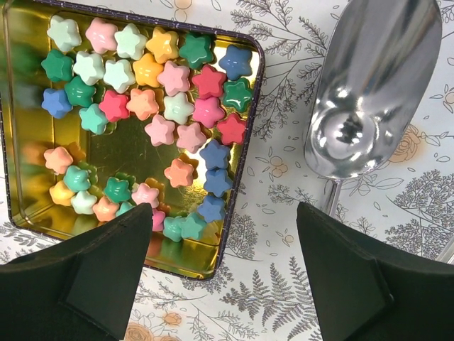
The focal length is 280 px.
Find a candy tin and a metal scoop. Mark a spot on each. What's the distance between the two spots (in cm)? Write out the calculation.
Candy tin: pixel (128, 108), depth: about 21.1 cm
Metal scoop: pixel (380, 60), depth: about 14.3 cm
Offset in the image plane: about 15.4 cm
Depth offset = 21.1 - 14.3 = 6.8 cm
Total distance = sqrt(offset in the image plane^2 + depth offset^2) = sqrt(15.4^2 + 6.8^2) = 16.8 cm
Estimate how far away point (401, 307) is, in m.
0.060
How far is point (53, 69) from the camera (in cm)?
20.7
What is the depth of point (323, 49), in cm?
19.4
